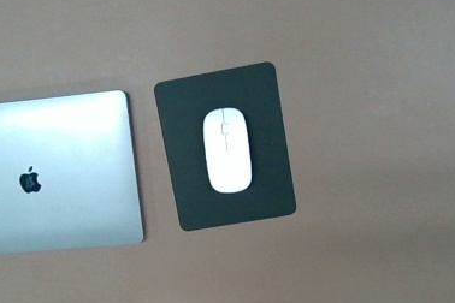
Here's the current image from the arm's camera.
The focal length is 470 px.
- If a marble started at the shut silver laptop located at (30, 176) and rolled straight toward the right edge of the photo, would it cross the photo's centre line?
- Yes.
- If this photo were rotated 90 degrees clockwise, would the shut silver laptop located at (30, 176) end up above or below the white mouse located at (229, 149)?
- Above.
